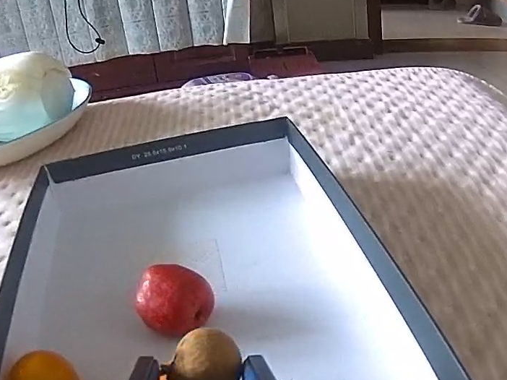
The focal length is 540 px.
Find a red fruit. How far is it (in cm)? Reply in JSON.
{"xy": [173, 298], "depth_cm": 23.9}
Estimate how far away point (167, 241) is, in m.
0.323
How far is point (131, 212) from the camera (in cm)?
35.3
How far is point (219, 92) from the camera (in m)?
0.549
